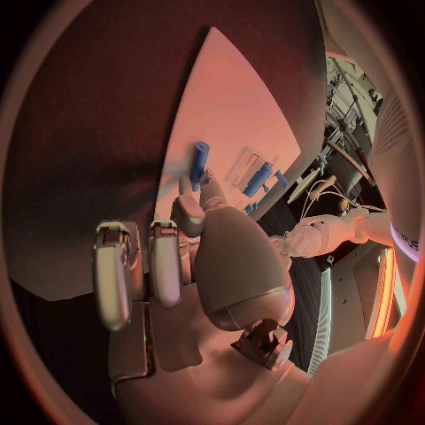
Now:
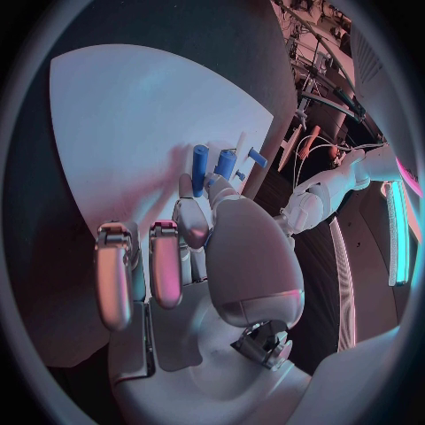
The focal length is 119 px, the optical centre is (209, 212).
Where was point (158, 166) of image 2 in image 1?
[227, 149]
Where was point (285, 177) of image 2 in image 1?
[292, 211]
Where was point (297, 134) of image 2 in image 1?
[313, 175]
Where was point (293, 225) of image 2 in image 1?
[293, 247]
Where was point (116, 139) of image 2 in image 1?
[217, 113]
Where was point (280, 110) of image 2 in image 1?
[307, 148]
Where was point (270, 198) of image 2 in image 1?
[273, 225]
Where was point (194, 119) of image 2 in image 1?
[257, 130]
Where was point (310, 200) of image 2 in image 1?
[312, 232]
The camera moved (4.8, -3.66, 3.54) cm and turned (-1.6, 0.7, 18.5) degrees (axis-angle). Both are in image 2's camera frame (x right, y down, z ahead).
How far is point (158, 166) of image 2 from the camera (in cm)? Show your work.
In image 1: (227, 149)
Lens distortion: too large to triangulate
Estimated depth ≈ 10.7 cm
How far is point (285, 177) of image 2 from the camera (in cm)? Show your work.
In image 1: (292, 211)
Lens distortion: too large to triangulate
Estimated depth ≈ 217.0 cm
